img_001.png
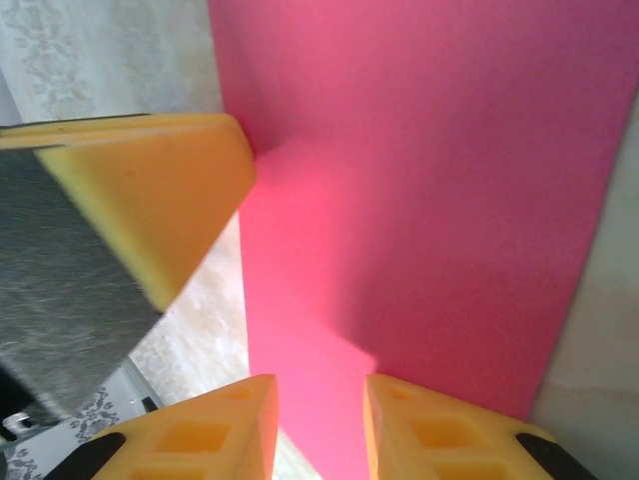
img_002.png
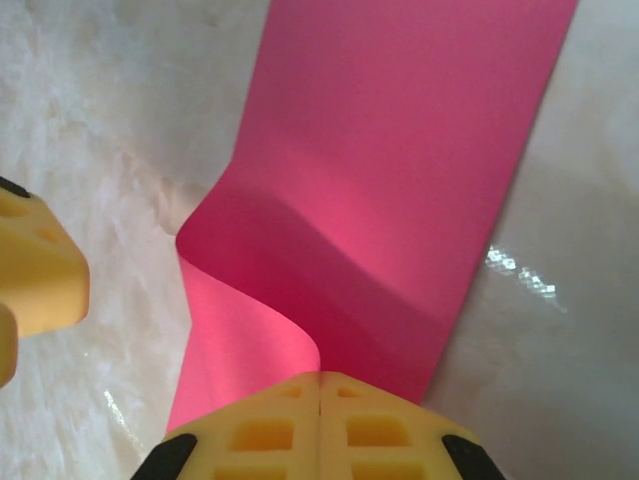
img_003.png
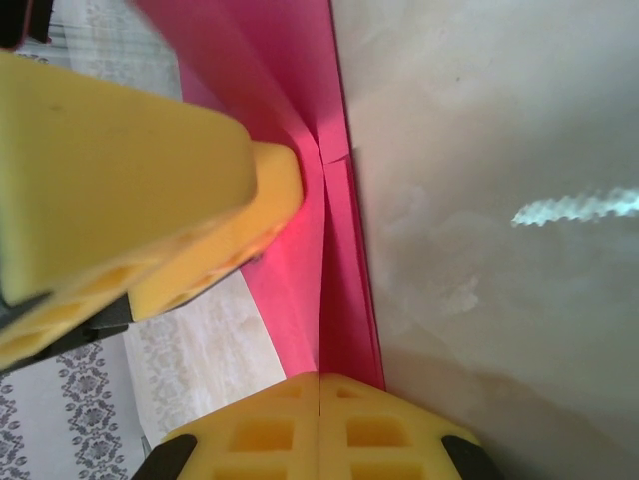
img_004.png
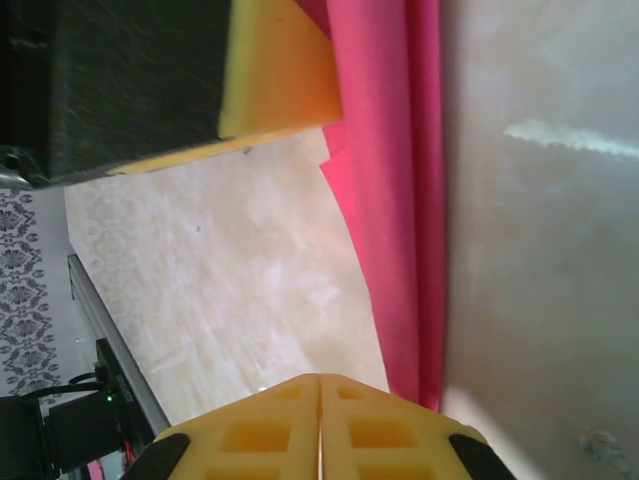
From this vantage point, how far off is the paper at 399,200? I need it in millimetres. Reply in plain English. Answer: The camera sees the paper at 399,200 at a depth of 87 millimeters.
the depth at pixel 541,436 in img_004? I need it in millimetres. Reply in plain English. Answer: The z-distance from the camera to pixel 541,436 in img_004 is 80 millimeters.
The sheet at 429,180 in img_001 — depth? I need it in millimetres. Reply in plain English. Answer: The depth of the sheet at 429,180 in img_001 is 69 millimeters.
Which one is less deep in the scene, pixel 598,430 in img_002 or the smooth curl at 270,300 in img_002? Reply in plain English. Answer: The nearer to the camera, of pixel 598,430 in img_002 and the smooth curl at 270,300 in img_002, is pixel 598,430 in img_002.
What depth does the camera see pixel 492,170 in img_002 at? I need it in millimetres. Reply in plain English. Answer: The camera's distance to pixel 492,170 in img_002 comes out to 95 millimeters.
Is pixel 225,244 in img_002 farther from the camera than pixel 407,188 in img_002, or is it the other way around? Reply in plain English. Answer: Between pixel 225,244 in img_002 and pixel 407,188 in img_002, the greater distance from the camera belongs to pixel 225,244 in img_002.
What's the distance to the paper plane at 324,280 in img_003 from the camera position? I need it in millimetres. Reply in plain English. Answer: The paper plane at 324,280 in img_003 sits 91 millimeters from the camera.
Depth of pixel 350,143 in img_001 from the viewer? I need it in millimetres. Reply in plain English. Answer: The range from the camera to pixel 350,143 in img_001 is 80 millimeters.
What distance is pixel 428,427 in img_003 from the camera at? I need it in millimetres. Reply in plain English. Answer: Judging by eye, pixel 428,427 in img_003 is 66 millimeters from the camera.
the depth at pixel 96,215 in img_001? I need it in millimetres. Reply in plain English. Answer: Judging by eye, pixel 96,215 in img_001 is 62 millimeters from the camera.
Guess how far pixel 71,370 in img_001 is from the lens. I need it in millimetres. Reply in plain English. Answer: The distance between the lens and pixel 71,370 in img_001 is 63 millimeters.
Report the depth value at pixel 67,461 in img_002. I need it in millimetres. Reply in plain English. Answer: Pixel 67,461 in img_002 is at a depth of 208 millimeters.
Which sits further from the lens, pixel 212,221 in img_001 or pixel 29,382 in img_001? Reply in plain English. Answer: Of pixel 29,382 in img_001 and pixel 212,221 in img_001, the more distant from the viewpoint is pixel 212,221 in img_001.
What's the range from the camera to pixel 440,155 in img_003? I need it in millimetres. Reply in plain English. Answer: The estimated depth of pixel 440,155 in img_003 from the camera is 63 millimeters.
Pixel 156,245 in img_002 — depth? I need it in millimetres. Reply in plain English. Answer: The distance from the camera to pixel 156,245 in img_002 is 170 millimeters.
